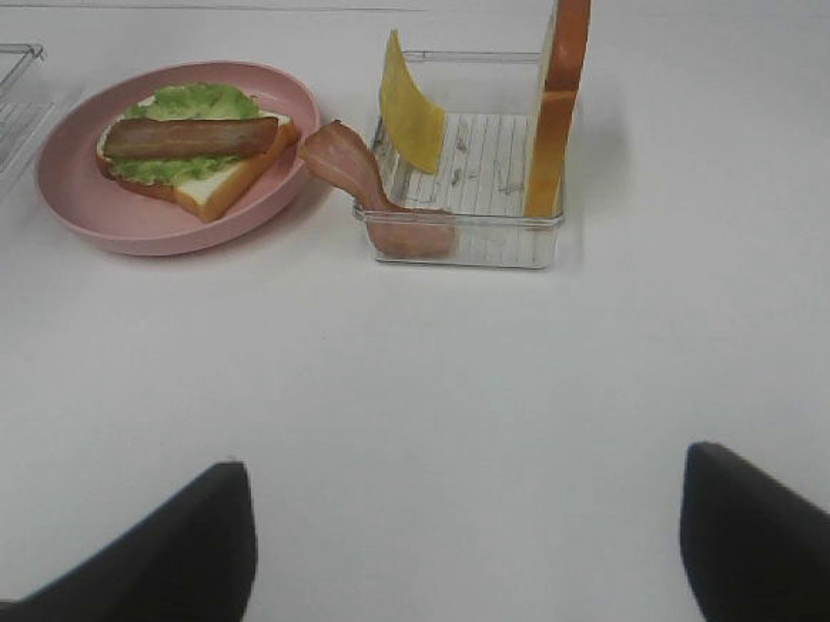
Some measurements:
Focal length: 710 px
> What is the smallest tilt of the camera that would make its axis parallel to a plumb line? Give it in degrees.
40
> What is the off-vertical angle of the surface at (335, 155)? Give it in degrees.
51
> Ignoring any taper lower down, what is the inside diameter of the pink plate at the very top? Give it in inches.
7.7
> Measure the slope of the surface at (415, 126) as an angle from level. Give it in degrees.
59
